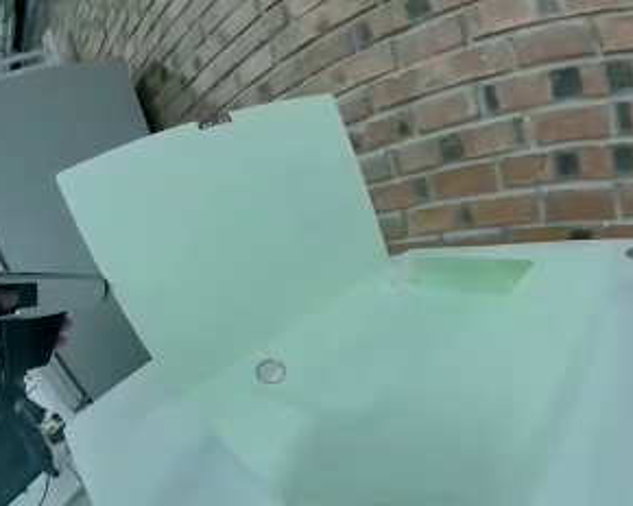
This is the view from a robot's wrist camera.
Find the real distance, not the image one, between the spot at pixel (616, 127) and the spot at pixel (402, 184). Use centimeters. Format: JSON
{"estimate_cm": 35.9}
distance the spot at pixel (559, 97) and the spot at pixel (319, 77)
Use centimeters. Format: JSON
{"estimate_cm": 42.1}
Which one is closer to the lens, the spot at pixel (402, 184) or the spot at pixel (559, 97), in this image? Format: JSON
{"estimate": "spot at pixel (559, 97)"}
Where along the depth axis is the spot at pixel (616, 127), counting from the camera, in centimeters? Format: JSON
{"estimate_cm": 35.7}
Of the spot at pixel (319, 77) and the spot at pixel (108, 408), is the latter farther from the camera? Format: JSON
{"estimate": false}
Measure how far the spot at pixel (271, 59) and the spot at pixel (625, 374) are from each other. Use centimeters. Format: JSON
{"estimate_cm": 78.4}
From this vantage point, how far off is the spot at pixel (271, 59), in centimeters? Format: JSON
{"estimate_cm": 69.4}
